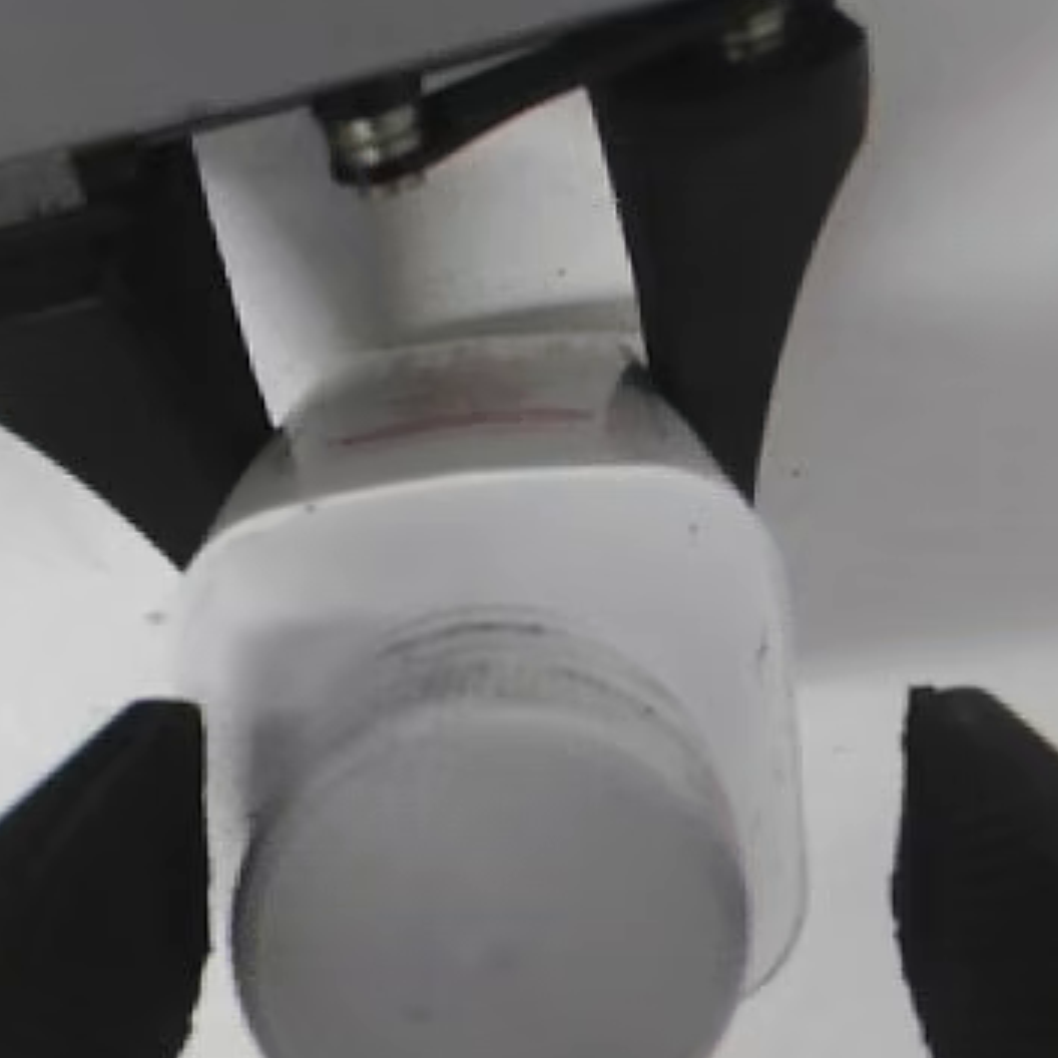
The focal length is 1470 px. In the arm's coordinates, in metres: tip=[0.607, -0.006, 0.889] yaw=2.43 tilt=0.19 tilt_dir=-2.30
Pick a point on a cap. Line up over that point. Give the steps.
Cap: pixel (497, 963)
Where the gripper would land: (561, 807)
Error right in the picture ≈ -0.005 m
Error up in the picture ≈ -0.005 m
Picture right, in the arm's axes = (cos(yaw), sin(yaw)) = (cos(2.43), sin(2.43)) = (-0.757, 0.653)
Picture up, in the arm's axes = (-sin(yaw), cos(yaw)) = (-0.653, -0.757)
Move = error right · picture right + error up · picture up = -0.005 · (-0.757, 0.653) + (-0.005) · (-0.653, -0.757) = (0.007, 0.001) m
Goal = tip + move = (0.607, -0.006) + (0.007, 0.001) = (0.614, -0.005) m
Distance to move = √(0.007² + 0.001²) = 0.007 m
Lined up already (within 0.02 m)? 0.007 < 0.02, so yes
